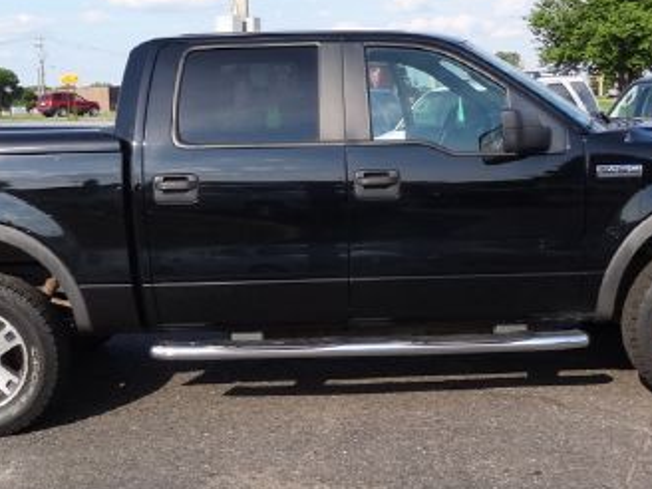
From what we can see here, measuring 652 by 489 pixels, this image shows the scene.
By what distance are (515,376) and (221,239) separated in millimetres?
1885

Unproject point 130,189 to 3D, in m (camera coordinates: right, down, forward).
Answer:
(-0.94, -0.26, 4.71)

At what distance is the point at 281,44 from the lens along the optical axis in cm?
493

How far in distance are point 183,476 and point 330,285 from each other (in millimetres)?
1155

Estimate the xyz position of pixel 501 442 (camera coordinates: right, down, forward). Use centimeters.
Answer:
(80, 90, 457)

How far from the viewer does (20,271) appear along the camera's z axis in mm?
5151

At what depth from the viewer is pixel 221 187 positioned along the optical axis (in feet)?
15.5

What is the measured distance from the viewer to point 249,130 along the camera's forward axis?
4849mm

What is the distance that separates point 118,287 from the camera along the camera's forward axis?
4781mm

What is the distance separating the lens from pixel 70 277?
475 centimetres

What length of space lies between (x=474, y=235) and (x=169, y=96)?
1.64m

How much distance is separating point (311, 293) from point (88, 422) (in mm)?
1333

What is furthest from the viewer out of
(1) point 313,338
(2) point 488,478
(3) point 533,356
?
(3) point 533,356

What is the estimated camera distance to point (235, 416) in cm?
505

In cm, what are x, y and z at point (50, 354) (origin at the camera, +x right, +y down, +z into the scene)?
(-132, 53, 475)

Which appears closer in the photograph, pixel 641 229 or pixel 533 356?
pixel 641 229

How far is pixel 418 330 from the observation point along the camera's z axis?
16.5 feet

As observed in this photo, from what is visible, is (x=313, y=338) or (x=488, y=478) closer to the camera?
(x=488, y=478)

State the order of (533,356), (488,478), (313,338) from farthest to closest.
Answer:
(533,356) → (313,338) → (488,478)

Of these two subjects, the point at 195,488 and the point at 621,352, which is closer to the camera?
the point at 195,488

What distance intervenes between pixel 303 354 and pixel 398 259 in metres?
0.65

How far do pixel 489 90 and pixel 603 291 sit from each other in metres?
1.14

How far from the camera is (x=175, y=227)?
15.6ft
